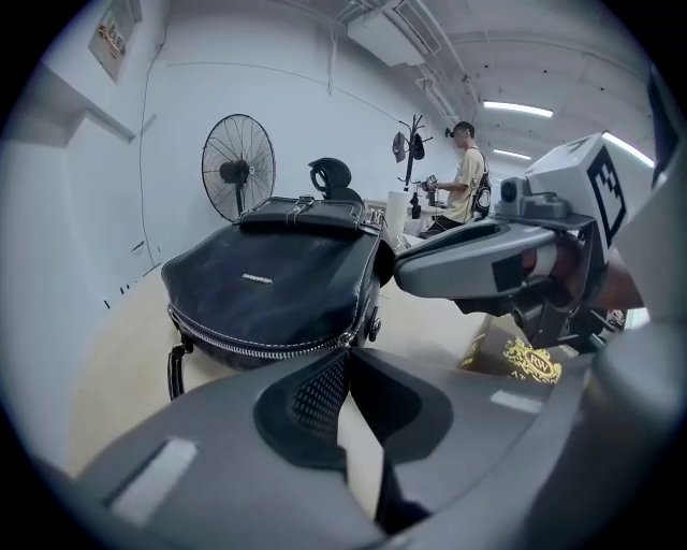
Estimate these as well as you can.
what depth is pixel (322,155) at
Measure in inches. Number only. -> 60.7
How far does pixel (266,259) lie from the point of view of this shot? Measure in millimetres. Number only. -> 167
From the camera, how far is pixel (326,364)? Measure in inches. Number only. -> 3.2
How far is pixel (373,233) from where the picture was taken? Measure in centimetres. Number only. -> 20.4
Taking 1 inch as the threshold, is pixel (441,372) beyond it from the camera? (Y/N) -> Y
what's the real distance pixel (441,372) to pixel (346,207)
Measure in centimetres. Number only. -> 23.5
